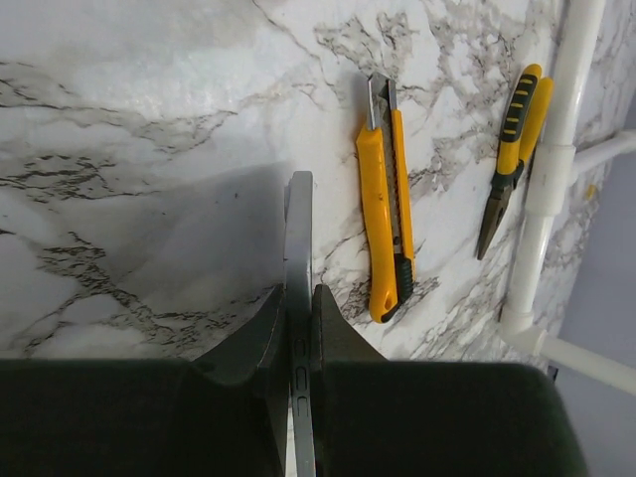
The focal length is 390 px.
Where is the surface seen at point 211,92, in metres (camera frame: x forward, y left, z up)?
(0.139, 0.039, 0.054)

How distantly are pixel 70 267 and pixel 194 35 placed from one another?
0.086m

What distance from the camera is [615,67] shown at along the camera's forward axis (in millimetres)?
503

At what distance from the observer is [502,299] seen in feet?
1.473

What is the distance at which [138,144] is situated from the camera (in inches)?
5.00

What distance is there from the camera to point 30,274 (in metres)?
0.116

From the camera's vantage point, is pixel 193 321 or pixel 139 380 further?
pixel 193 321

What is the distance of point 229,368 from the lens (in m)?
0.073

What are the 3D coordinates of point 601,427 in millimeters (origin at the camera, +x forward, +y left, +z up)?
(810, -589, -388)

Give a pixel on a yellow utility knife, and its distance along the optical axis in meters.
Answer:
[383,219], 0.210 meters

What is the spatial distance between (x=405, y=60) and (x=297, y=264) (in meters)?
0.155

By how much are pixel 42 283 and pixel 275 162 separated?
3.74 inches

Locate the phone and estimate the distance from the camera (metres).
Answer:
(299, 219), 0.113 metres

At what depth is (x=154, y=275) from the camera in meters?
0.144

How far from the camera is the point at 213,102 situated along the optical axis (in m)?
0.140

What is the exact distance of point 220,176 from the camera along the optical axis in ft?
0.496

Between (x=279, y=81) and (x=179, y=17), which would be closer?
(x=179, y=17)

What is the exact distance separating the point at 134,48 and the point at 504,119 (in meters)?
0.286

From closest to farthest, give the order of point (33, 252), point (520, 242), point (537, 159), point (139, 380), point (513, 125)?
point (139, 380) → point (33, 252) → point (513, 125) → point (537, 159) → point (520, 242)
